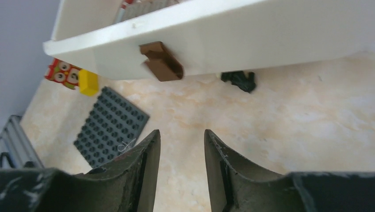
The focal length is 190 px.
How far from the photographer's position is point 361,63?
0.183 metres

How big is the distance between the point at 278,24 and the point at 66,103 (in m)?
0.458

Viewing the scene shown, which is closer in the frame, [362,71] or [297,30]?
[297,30]

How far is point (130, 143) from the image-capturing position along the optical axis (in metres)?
0.293

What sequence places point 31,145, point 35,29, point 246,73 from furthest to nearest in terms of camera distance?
point 35,29
point 31,145
point 246,73

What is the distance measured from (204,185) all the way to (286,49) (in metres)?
0.174

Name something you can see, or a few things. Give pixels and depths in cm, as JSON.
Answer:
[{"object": "brown tab handle", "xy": [161, 62], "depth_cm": 14.0}]

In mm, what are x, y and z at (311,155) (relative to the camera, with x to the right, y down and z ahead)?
(121, 47, 185)

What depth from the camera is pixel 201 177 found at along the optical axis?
23.4 cm

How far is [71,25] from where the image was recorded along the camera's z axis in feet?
0.651

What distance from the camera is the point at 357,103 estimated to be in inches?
6.99

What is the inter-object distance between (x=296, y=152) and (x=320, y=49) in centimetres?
11.1

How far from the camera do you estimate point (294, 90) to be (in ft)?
0.677

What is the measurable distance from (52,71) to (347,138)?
451 mm

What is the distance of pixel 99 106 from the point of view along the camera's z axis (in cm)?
35.1

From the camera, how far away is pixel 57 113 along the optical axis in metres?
0.433

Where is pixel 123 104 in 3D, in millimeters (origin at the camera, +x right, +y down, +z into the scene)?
(-105, -4, 315)

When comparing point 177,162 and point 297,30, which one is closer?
point 297,30
